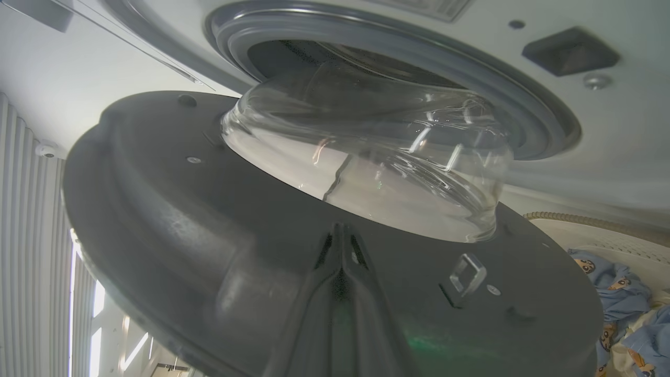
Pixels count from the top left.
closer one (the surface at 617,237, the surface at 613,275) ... surface at 617,237
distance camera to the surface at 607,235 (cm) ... 33
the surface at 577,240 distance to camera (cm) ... 38
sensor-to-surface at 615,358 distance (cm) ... 34
